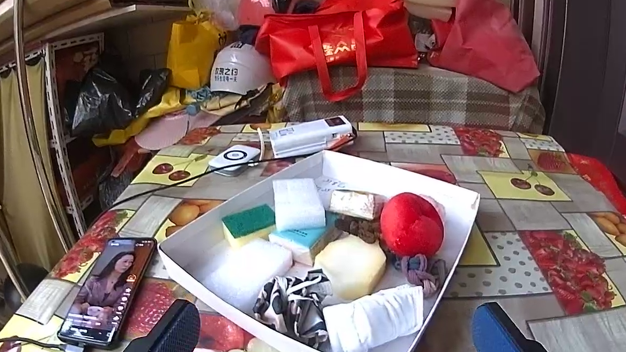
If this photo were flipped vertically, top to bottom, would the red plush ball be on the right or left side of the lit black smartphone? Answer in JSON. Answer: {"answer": "right"}
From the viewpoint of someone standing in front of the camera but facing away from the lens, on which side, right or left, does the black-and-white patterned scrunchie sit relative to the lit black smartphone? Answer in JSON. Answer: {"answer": "right"}
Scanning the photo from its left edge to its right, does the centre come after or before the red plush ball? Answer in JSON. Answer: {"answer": "before"}
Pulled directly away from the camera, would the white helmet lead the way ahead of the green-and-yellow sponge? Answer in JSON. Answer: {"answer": "yes"}
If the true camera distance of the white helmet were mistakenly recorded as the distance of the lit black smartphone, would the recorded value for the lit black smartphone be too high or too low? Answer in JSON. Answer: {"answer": "too high"}
